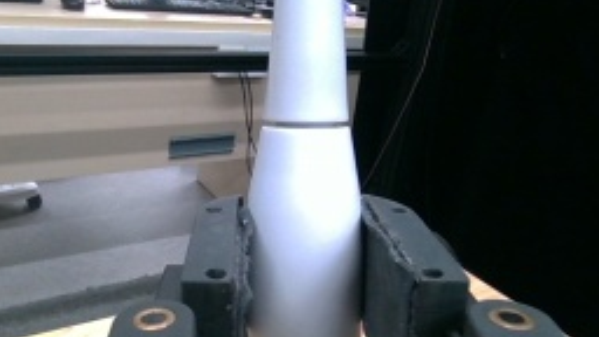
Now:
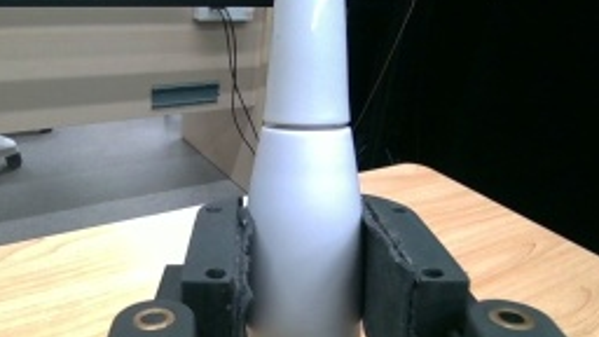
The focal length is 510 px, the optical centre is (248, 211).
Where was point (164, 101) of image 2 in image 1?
[182, 152]
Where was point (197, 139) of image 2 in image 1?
[213, 184]
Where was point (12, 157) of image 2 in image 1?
[33, 199]
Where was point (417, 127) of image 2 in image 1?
[427, 181]
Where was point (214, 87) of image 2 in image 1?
[230, 139]
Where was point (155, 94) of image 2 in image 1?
[173, 145]
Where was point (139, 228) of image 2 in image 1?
hidden
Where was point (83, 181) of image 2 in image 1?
[100, 224]
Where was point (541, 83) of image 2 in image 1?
[548, 146]
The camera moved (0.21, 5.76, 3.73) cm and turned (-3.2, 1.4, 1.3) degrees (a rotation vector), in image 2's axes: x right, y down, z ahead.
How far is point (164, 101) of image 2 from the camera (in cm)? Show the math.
Same point in image 1: (182, 152)
Lens distortion: small
Corrected for the turn = (182, 152) rotated by (3.2, -1.4, -1.3) degrees = (167, 124)
Disparity in y = 124 - 101 = 23 px
Pixels from centre = 124 - 211 = -87 px
Depth = (focal length * move down - pixels from centre * move ahead) / disparity = (510 * 5.76 - (-87) * 3.73) / 23 = (2937.6 - (-324.51)) / 23 = 3262.11 / 23 = 141.8 cm
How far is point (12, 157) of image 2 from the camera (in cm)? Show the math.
Same point in image 1: (33, 199)
Lens distortion: small
Corrected for the turn = (33, 199) rotated by (3.2, -1.4, -1.3) degrees = (17, 175)
Disparity in y = 175 - 157 = 18 px
Pixels from centre = 175 - 211 = -36 px
Depth = (focal length * move down - pixels from centre * move ahead) / disparity = (510 * 5.76 - (-36) * 3.73) / 18 = (2937.6 - (-134.28)) / 18 = 3071.88 / 18 = 170.7 cm
